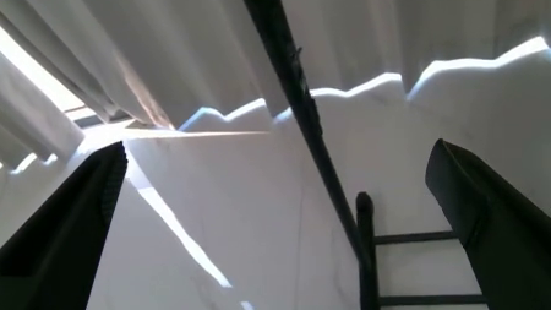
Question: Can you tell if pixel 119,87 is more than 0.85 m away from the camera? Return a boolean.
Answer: True

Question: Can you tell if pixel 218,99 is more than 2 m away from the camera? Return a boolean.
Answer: False

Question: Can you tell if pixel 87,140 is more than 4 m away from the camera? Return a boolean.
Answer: False

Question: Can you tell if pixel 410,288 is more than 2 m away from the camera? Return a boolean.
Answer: False

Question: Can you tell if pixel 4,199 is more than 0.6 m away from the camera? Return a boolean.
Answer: True

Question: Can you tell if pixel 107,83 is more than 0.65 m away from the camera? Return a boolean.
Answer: True

